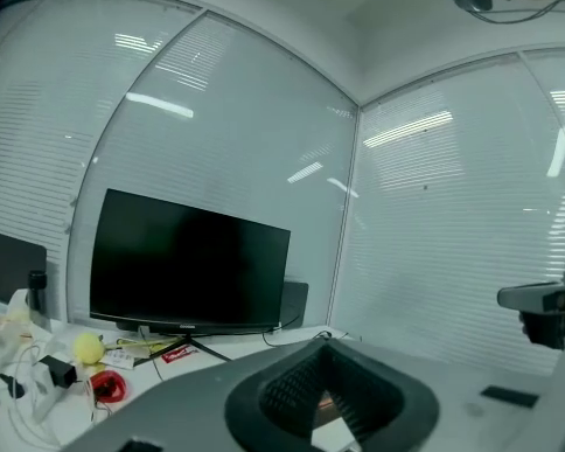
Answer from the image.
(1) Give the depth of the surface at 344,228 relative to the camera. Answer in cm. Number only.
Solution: 102.1
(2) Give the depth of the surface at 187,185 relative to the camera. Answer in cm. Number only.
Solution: 72.1
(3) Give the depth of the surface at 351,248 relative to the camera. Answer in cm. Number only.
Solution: 93.9
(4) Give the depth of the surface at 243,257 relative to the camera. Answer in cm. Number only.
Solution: 64.2
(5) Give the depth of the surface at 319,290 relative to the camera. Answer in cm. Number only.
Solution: 94.6
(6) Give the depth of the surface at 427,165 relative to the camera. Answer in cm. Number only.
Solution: 65.9
